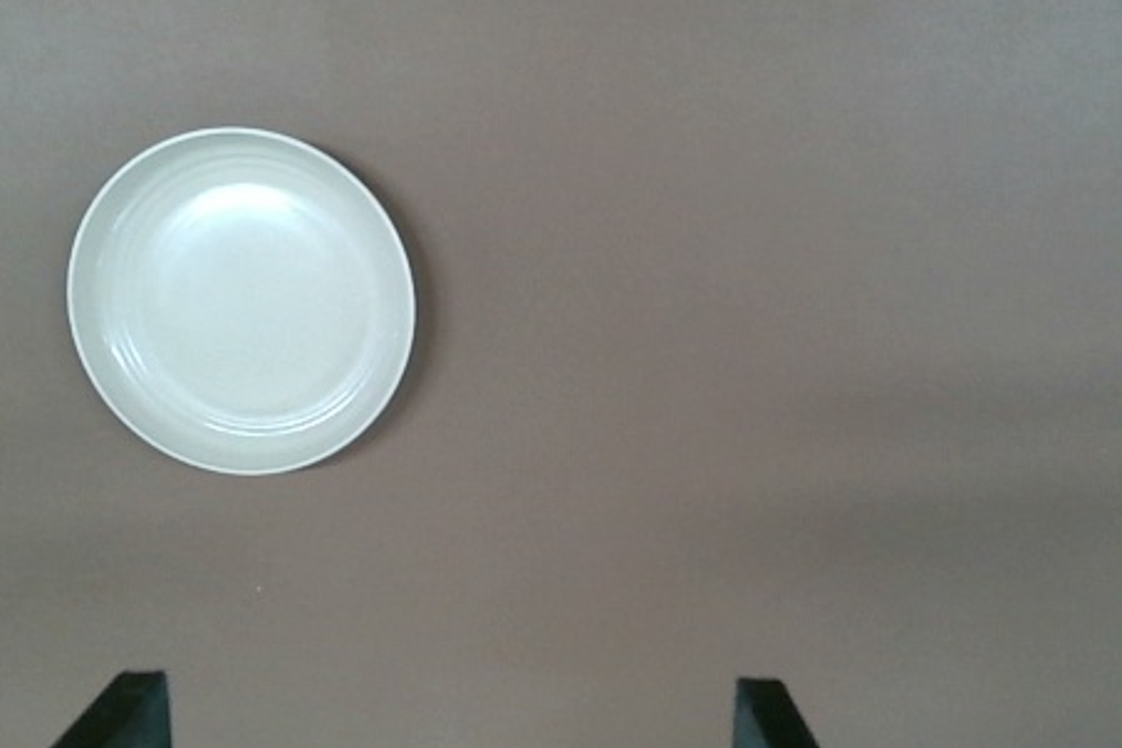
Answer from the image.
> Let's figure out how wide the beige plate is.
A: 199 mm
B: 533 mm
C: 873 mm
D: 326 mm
A: 199 mm
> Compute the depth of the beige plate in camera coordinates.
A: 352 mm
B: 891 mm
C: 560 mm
C: 560 mm
